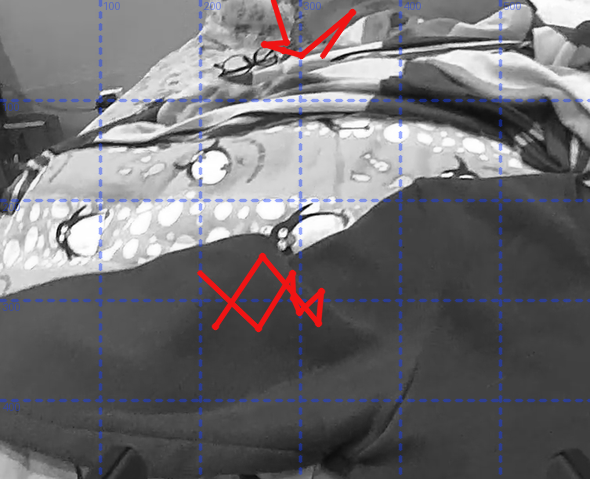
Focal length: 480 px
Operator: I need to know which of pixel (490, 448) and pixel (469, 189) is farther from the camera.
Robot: pixel (469, 189)
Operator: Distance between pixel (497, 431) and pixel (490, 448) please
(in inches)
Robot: approximately 0.4 inches
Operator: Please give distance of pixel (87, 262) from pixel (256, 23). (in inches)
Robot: approximately 28.1 inches
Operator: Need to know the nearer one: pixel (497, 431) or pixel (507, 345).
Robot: pixel (497, 431)
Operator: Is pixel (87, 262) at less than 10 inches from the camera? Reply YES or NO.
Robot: NO
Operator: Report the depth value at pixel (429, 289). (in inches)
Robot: approximately 10.5 inches
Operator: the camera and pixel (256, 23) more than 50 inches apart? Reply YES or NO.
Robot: NO
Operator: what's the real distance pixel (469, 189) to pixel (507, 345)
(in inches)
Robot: approximately 4.1 inches
